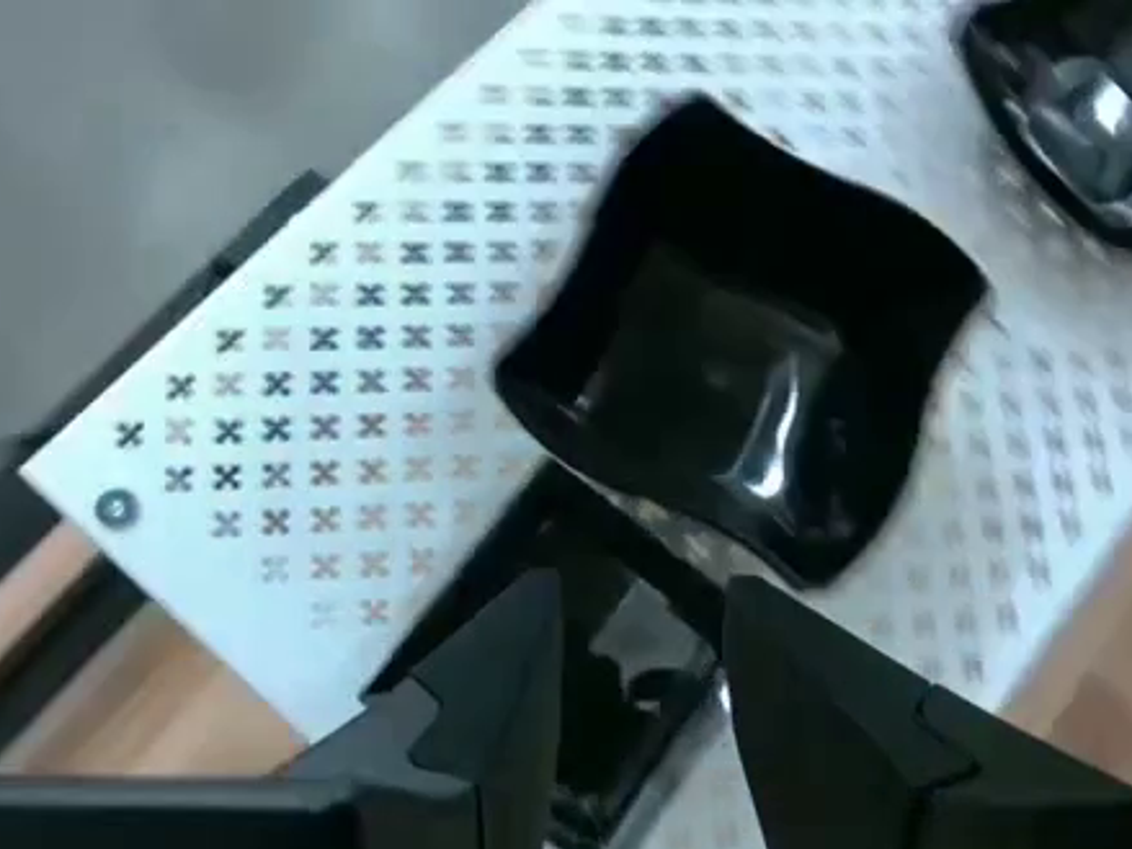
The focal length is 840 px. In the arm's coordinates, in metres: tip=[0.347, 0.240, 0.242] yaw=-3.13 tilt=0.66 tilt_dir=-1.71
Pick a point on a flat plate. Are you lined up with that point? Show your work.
Flat plate: pixel (617, 736)
Going straight down, the gripper lands at: (584, 668)
Offset right in the picture ≈ 0.008 m
Offset up in the picture ≈ -0.015 m
Picture right, in the arm's axes = (cos(yaw), sin(yaw)) = (cos(-3.13), sin(-3.13)) = (-1.000, -0.012)
Picture up, in the arm's axes = (-sin(yaw), cos(yaw)) = (0.012, -1.000)
Move = offset right × picture right + offset up × picture up = 0.008 × (-1.000, -0.012) + (-0.015) × (0.012, -1.000) = (-0.008, 0.015) m
New position = tip + move = (0.347, 0.240) + (-0.008, 0.015) = (0.339, 0.255) m
Distance to move = √((-0.008)² + 0.015²) = 0.017 m
Lined up (within 0.02 m)? 0.017 < 0.02, so yes
